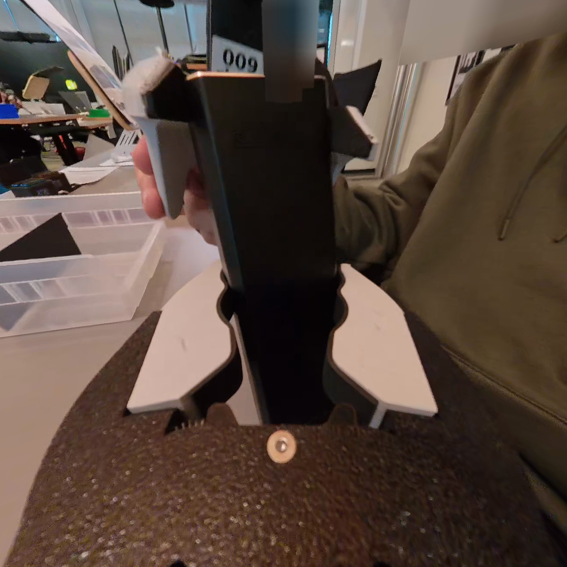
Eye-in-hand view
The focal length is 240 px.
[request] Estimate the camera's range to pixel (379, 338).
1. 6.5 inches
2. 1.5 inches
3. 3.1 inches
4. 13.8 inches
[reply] 3
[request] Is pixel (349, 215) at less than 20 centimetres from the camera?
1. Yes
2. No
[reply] 2
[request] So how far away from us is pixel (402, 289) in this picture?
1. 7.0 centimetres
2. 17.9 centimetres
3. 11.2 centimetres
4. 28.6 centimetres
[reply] 4
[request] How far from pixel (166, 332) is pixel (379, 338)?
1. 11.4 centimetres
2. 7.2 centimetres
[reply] 2
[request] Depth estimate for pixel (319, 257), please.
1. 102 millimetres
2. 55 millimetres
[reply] 1
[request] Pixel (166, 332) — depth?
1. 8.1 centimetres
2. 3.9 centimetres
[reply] 1
